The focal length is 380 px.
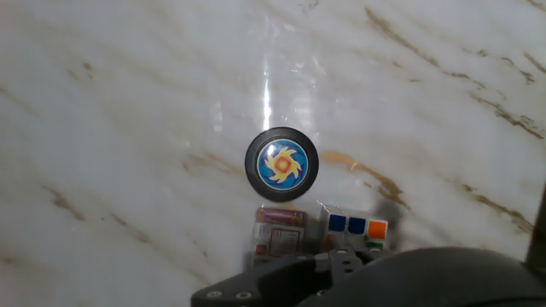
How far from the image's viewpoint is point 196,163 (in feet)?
1.320

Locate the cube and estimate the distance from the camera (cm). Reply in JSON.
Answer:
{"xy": [357, 229], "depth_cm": 34.9}

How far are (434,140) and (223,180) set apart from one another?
0.225 m

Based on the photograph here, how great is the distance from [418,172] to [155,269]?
29.2 centimetres

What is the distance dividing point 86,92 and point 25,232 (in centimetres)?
15.8

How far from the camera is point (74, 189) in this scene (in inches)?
15.76

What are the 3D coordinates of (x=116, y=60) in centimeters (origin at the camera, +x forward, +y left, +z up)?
(40.1, 16.7, 9.7)

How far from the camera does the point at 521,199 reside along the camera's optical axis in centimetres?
40.6

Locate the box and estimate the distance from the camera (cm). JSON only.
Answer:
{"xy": [279, 230], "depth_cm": 37.8}

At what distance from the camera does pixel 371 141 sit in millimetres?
405

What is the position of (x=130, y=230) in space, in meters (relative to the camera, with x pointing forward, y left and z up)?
(0.402, 0.154, -0.078)

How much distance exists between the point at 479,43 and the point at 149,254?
0.408 meters

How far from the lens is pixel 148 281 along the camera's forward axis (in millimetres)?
402

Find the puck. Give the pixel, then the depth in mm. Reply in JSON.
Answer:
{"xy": [281, 165], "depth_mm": 374}

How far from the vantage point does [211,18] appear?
1.320 feet

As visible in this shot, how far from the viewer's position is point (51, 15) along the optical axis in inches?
15.71

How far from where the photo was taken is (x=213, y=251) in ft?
1.321
